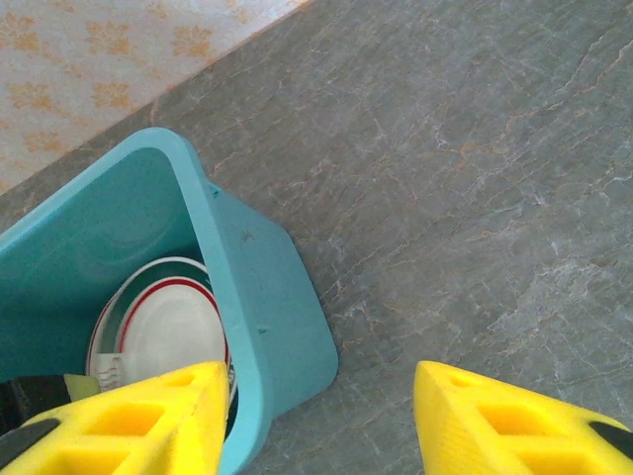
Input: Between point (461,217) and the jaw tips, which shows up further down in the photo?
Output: The jaw tips are further down in the photo.
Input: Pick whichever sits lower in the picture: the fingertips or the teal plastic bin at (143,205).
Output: In the picture, the fingertips appear lower than the teal plastic bin at (143,205).
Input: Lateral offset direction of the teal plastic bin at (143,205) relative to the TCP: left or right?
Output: Confirmed: left.
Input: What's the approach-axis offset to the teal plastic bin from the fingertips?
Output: Looks like 231 millimetres.
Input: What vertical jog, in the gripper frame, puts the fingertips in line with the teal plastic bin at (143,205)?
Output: Move 46 millimetres down.
